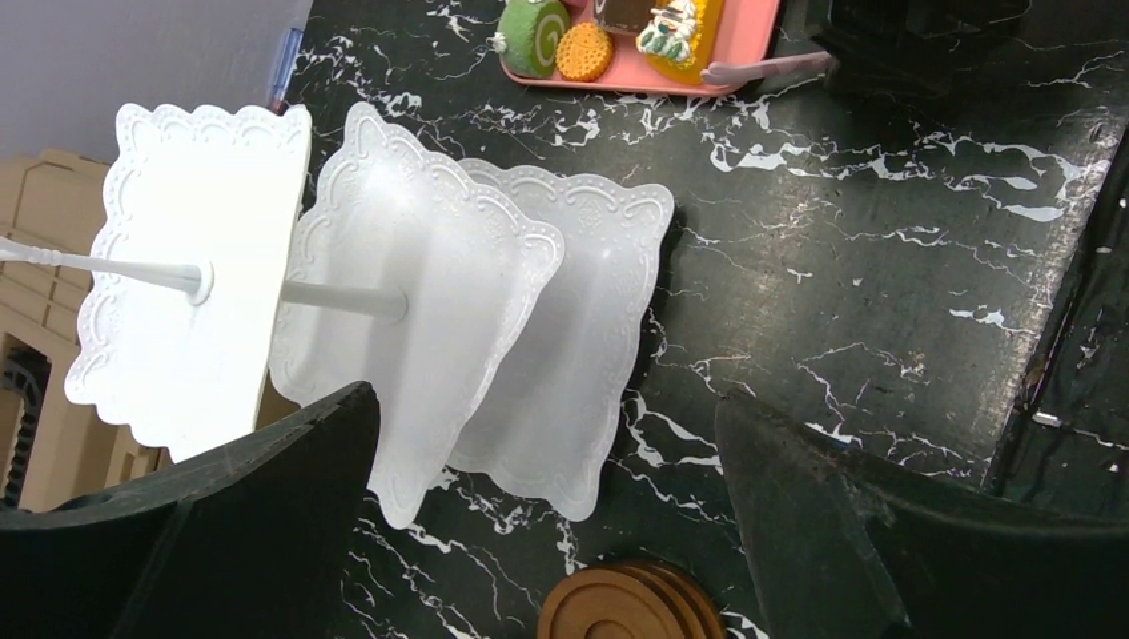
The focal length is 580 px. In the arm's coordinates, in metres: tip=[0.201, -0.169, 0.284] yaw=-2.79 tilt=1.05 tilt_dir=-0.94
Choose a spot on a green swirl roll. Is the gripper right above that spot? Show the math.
Green swirl roll: pixel (515, 40)
Where the gripper would land: (723, 390)
Offset right in the image ≈ -0.138 m
Offset up in the image ≈ 0.267 m
Image right, in the arm's axes = (cos(yaw), sin(yaw)) = (cos(-2.79), sin(-2.79)) = (-0.939, -0.344)
Image up, in the arm's axes = (-sin(yaw), cos(yaw)) = (0.344, -0.939)
Move = offset right × image right + offset up × image up = -0.138 × (-0.939, -0.344) + 0.267 × (0.344, -0.939) = (0.221, -0.203) m
Goal = tip + move = (0.201, -0.169) + (0.221, -0.203) = (0.422, -0.372) m
Length of the move = √(0.221² + (-0.203)²) = 0.300 m
Lined up (within 0.02 m)? 0.300 ≥ 0.02, so no
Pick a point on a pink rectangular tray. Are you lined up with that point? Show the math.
Pink rectangular tray: pixel (629, 76)
Where the gripper would land: (723, 390)
Offset right in the image ≈ -0.061 m
Offset up in the image ≈ 0.238 m
Image right, in the arm's axes = (cos(yaw), sin(yaw)) = (cos(-2.79), sin(-2.79)) = (-0.939, -0.344)
Image up, in the arm's axes = (-sin(yaw), cos(yaw)) = (0.344, -0.939)
Move = offset right × image right + offset up × image up = -0.061 × (-0.939, -0.344) + 0.238 × (0.344, -0.939) = (0.139, -0.202) m
Goal = tip + move = (0.201, -0.169) + (0.139, -0.202) = (0.340, -0.371) m
Length of the move = √(0.139² + (-0.202)²) = 0.245 m
Lined up (within 0.02 m)? 0.245 ≥ 0.02, so no
